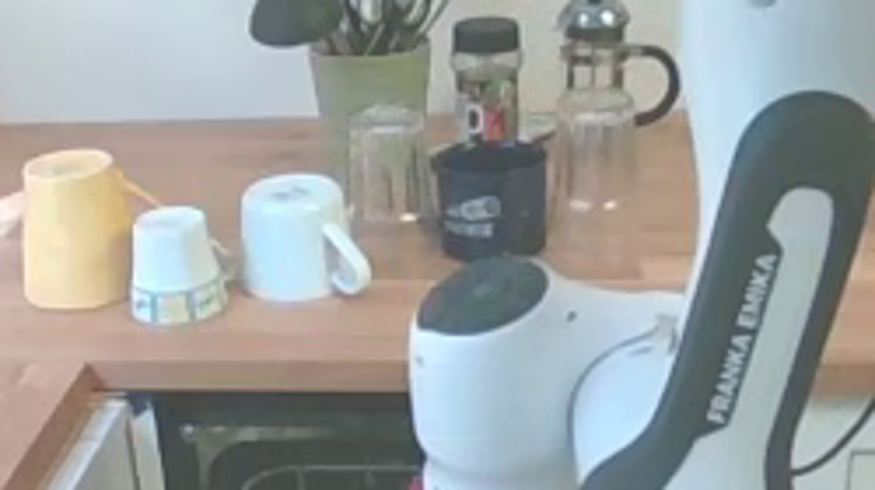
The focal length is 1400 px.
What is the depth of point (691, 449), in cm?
62.3
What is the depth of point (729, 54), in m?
0.59
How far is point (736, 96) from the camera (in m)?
0.59
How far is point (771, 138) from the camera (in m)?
0.57
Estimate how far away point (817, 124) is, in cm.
56.9
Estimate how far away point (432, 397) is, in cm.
72.4
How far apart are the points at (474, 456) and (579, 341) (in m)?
0.08
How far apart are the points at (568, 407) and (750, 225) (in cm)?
18.0
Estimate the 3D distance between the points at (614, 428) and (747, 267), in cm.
11.9
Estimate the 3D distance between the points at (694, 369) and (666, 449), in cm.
4.1
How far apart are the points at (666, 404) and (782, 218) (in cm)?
9.8
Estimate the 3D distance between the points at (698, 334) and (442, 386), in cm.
15.2
